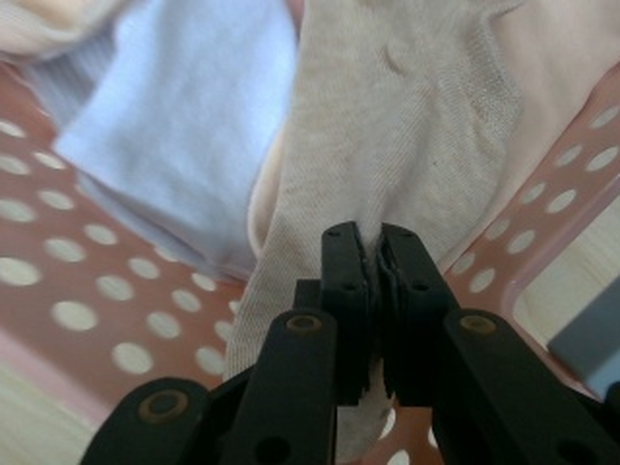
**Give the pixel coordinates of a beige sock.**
403,124

